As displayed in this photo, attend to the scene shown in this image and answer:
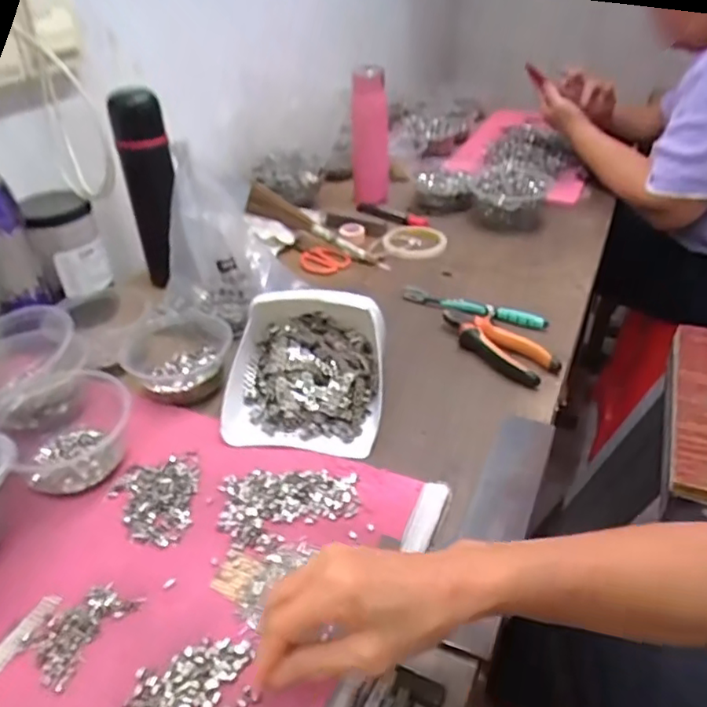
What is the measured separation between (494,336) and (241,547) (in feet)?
1.214

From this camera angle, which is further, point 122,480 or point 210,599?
point 122,480

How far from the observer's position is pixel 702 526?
37.5 cm

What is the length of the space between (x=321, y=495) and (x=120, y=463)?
0.188m

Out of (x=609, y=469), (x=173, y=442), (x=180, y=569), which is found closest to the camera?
(x=180, y=569)

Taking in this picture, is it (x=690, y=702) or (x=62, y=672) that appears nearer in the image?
(x=62, y=672)

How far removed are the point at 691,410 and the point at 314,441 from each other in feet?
1.356

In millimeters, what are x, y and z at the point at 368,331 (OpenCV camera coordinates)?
(17, -23, 648)

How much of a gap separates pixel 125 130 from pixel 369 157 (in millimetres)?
465

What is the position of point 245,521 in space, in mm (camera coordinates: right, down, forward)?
(-88, 136, 484)

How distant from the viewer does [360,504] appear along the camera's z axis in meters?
0.495

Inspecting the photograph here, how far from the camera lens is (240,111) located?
0.975 metres

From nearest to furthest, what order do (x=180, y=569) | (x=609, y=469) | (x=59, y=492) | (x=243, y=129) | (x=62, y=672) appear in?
1. (x=62, y=672)
2. (x=180, y=569)
3. (x=59, y=492)
4. (x=609, y=469)
5. (x=243, y=129)

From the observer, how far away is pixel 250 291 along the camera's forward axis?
76.7cm

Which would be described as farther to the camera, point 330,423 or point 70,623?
point 330,423

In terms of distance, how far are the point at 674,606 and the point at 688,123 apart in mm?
932

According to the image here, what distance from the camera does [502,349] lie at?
0.666 metres

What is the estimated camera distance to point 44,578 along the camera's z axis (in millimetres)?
447

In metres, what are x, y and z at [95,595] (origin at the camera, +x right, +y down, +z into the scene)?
(-0.187, 0.176, 0.433)

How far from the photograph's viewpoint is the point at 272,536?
47.1 cm

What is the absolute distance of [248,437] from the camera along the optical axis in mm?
567

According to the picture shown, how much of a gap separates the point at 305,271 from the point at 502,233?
1.095 ft

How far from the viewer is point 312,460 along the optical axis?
54.6 cm
